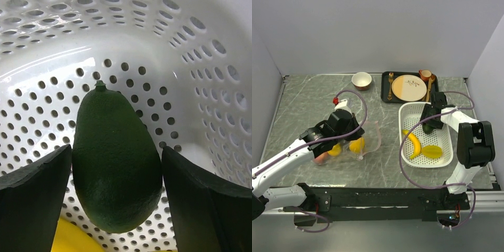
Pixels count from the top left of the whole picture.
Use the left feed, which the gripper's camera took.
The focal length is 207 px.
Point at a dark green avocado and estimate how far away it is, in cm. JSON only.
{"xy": [116, 179], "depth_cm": 10.9}
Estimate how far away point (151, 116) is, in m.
0.155
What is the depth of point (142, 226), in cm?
19.9
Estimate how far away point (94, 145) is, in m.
0.119
